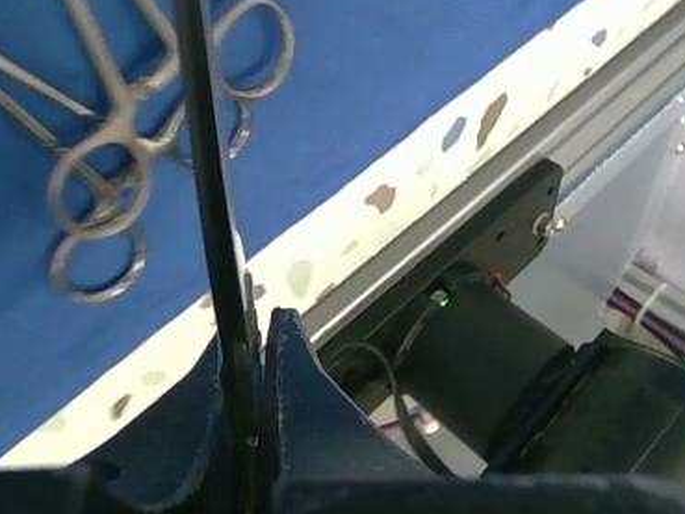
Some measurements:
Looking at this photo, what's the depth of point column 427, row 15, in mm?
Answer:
Roughly 212 millimeters from the viewpoint.
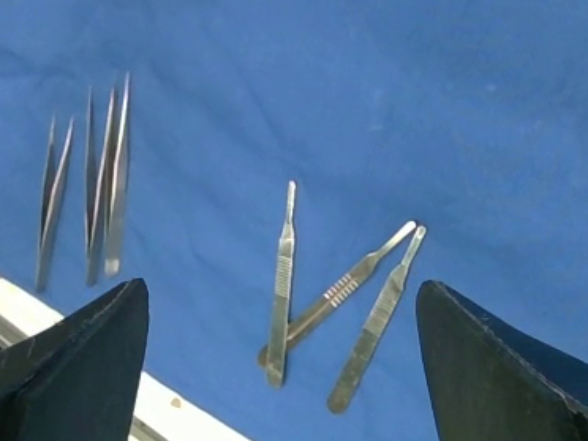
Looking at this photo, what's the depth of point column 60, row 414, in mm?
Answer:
Roughly 91 millimeters from the viewpoint.
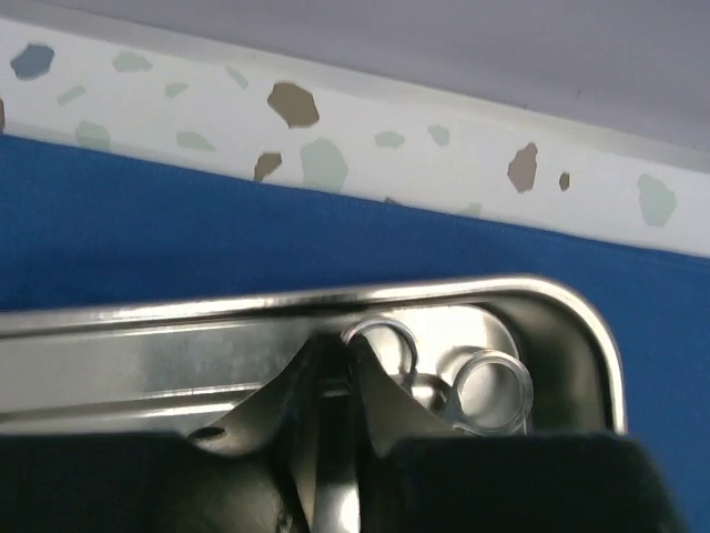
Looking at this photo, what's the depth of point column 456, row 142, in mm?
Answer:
Roughly 172 millimeters from the viewpoint.
